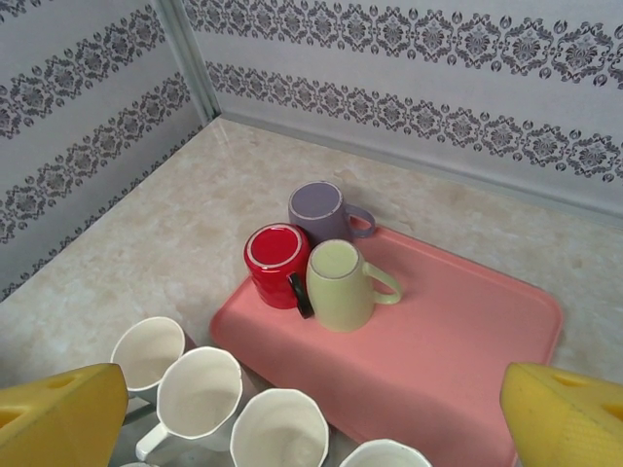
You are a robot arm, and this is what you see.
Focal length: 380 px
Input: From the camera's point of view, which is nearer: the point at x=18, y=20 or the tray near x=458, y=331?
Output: tray near x=458, y=331
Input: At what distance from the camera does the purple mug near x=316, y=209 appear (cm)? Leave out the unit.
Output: 50.8
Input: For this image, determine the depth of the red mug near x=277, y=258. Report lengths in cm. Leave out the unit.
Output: 46.9
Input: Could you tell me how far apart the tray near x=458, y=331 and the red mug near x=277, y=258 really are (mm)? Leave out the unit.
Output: 236
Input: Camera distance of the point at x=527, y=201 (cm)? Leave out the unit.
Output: 57.7
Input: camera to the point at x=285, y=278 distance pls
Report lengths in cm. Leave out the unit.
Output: 46.7
